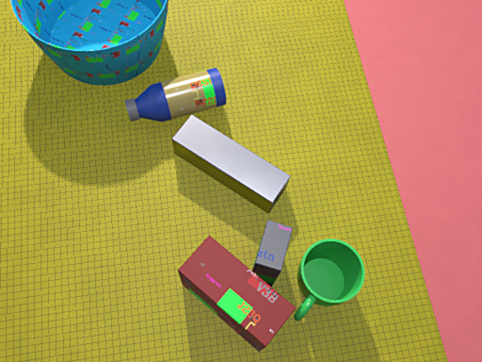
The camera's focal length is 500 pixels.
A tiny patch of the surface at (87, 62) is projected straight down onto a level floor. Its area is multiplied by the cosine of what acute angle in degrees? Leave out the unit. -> 82
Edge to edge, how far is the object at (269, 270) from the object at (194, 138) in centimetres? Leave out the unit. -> 4.2
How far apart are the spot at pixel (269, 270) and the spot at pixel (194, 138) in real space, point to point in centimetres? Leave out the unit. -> 20.9
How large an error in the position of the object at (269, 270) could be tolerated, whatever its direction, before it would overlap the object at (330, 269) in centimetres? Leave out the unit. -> 2.2
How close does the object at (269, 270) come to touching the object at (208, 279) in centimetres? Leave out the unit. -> 0.6
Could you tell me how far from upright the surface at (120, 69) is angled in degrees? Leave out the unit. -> 11
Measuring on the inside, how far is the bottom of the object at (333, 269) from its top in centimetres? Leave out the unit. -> 6.4
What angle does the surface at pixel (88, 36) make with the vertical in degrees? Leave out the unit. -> 90
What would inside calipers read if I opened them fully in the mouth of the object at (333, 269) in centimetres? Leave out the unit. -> 6.9
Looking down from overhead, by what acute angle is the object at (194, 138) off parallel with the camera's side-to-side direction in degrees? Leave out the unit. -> 33
